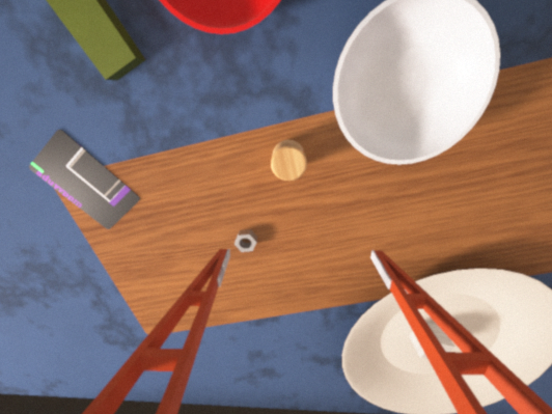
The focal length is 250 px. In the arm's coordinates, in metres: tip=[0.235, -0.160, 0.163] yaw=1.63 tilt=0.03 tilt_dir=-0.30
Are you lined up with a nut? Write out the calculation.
Nut: at (243, 244)
Going straight down, the gripper lands at: (293, 176)
Error right in the image ~ -0.048 m
Error up in the image ~ -0.070 m
Image right, in the arm's axes = (cos(yaw), sin(yaw)) = (cos(1.63), sin(1.63)) = (-0.059, 0.998)
Image up, in the arm's axes = (-sin(yaw), cos(yaw)) = (-0.998, -0.059)
Move = error right * image right + error up * image up = -0.048 * (-0.059, 0.998) + (-0.070) * (-0.998, -0.059) = (0.073, -0.044) m
New position = tip + move = (0.235, -0.160) + (0.073, -0.044) = (0.308, -0.204) m
Length of the move = sqrt(0.073**2 + (-0.044)**2) = 0.085 m
Lined up (within 0.02 m)? 0.085 >= 0.02, so no
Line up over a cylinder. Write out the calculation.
Cylinder: at (288, 160)
Going straight down, the gripper lands at: (293, 176)
Error right in the image ~ -0.005 m
Error up in the image ~ 0.023 m
Image right, in the arm's axes = (cos(yaw), sin(yaw)) = (cos(1.63), sin(1.63)) = (-0.059, 0.998)
Image up, in the arm's axes = (-sin(yaw), cos(yaw)) = (-0.998, -0.059)
Move = error right * image right + error up * image up = -0.005 * (-0.059, 0.998) + 0.023 * (-0.998, -0.059) = (-0.023, -0.006) m
New position = tip + move = (0.235, -0.160) + (-0.023, -0.006) = (0.212, -0.166) m
Length of the move = sqrt((-0.023)**2 + (-0.006)**2) = 0.024 m
Lined up before moving (within 0.02 m)? 0.024 >= 0.02, so no
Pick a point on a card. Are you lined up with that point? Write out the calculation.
Card: at (83, 180)
Going straight down, the gripper lands at: (293, 176)
Error right in the image ~ -0.193 m
Error up in the image ~ -0.005 m
Image right, in the arm's axes = (cos(yaw), sin(yaw)) = (cos(1.63), sin(1.63)) = (-0.059, 0.998)
Image up, in the arm's axes = (-sin(yaw), cos(yaw)) = (-0.998, -0.059)
Move = error right * image right + error up * image up = -0.193 * (-0.059, 0.998) + (-0.005) * (-0.998, -0.059) = (0.016, -0.192) m
New position = tip + move = (0.235, -0.160) + (0.016, -0.192) = (0.251, -0.352) m
Length of the move = sqrt(0.016**2 + (-0.192)**2) = 0.193 m
Lined up (within 0.02 m)? 0.193 >= 0.02, so no
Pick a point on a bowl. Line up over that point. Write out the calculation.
Bowl: at (416, 75)
Going straight down, the gripper lands at: (293, 176)
Error right in the image ~ 0.091 m
Error up in the image ~ 0.084 m
Image right, in the arm's axes = (cos(yaw), sin(yaw)) = (cos(1.63), sin(1.63)) = (-0.059, 0.998)
Image up, in the arm's axes = (-sin(yaw), cos(yaw)) = (-0.998, -0.059)
Move = error right * image right + error up * image up = 0.091 * (-0.059, 0.998) + 0.084 * (-0.998, -0.059) = (-0.089, 0.086) m
New position = tip + move = (0.235, -0.160) + (-0.089, 0.086) = (0.146, -0.074) m
Length of the move = sqrt((-0.089)**2 + 0.086**2) = 0.124 m
Lined up before moving (within 0.02 m)? 0.124 >= 0.02, so no
